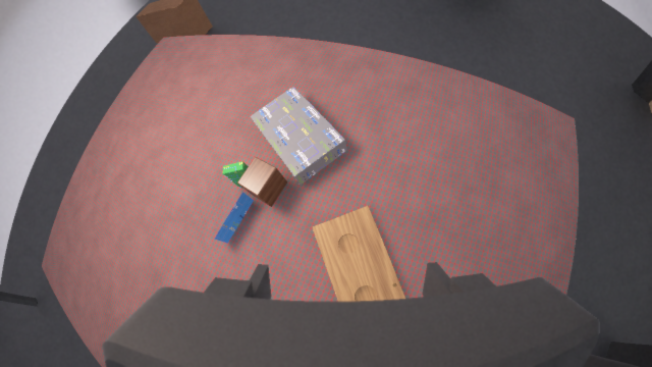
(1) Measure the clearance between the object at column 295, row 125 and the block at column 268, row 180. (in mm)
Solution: 16
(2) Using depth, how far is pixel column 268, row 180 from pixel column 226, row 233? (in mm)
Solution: 136
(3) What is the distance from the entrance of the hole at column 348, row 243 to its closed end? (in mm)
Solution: 6
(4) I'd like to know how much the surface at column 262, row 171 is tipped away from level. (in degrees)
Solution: 0
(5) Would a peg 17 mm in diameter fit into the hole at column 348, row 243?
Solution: Yep
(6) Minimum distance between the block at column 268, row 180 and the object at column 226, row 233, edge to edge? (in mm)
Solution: 7
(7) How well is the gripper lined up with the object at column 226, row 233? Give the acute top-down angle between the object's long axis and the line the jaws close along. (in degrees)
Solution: 60
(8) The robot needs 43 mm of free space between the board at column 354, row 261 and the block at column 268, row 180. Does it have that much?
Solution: Yep
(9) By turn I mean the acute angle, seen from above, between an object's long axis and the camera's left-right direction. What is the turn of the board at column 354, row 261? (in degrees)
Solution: 71
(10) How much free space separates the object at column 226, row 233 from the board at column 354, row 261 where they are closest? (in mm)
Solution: 134
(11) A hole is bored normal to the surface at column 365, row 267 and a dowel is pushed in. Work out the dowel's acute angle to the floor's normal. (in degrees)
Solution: 0
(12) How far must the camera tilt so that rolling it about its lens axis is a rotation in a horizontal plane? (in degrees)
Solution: 23
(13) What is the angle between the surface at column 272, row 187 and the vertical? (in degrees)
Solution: 0
